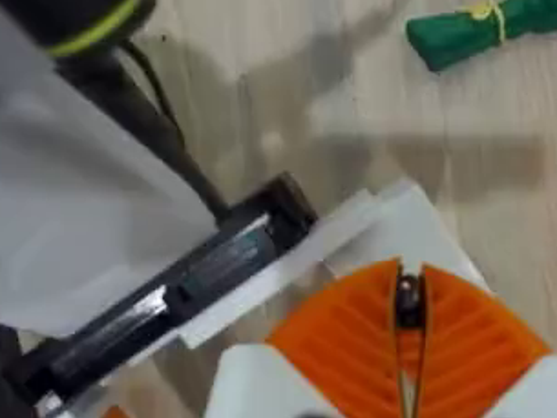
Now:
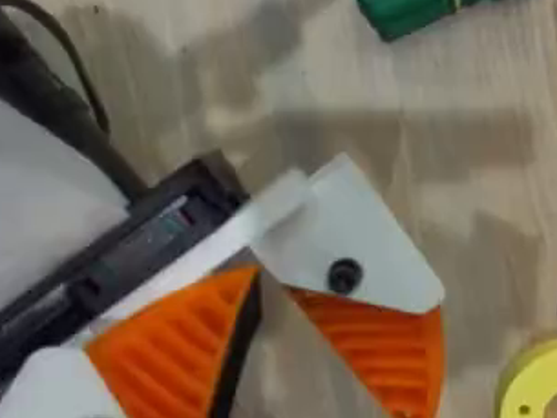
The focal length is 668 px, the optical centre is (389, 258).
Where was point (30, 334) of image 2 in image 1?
[121, 338]
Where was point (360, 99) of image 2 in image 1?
[407, 125]
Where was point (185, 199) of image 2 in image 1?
[268, 216]
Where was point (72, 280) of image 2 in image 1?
[164, 289]
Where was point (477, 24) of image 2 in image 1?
[520, 56]
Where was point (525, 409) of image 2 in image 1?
out of view
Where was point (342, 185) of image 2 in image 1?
[409, 205]
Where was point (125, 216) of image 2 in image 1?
[214, 231]
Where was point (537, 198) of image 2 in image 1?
out of view
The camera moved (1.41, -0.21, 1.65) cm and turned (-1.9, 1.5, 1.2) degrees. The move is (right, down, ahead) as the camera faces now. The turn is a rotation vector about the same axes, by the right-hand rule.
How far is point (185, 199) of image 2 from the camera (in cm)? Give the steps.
In image 1: (268, 216)
Lens distortion: small
Corrected for the turn = (268, 216) rotated by (1.9, -1.5, -1.2) degrees = (248, 196)
Disparity in x = 248 − 185 = 63 px
Pixels from centre = 248 − 389 = -141 px
Depth = (focal length × move right − pixels from centre × move ahead) ÷ disparity = (668 × 1.41 − (-141) × 1.65) ÷ 63 = (941.88 − (-232.65)) ÷ 63 = 1174.53 ÷ 63 = 18.6 cm
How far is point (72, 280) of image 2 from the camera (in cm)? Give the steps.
In image 1: (164, 289)
Lens distortion: small
Corrected for the turn = (164, 289) rotated by (1.9, -1.5, -1.2) degrees = (145, 272)
Disparity in x = 145 − 72 = 73 px
Pixels from centre = 145 − 389 = -244 px
Depth = (focal length × move right − pixels from centre × move ahead) ÷ disparity = (668 × 1.41 − (-244) × 1.65) ÷ 73 = (941.88 − (-402.6)) ÷ 73 = 1344.48 ÷ 73 = 18.4 cm
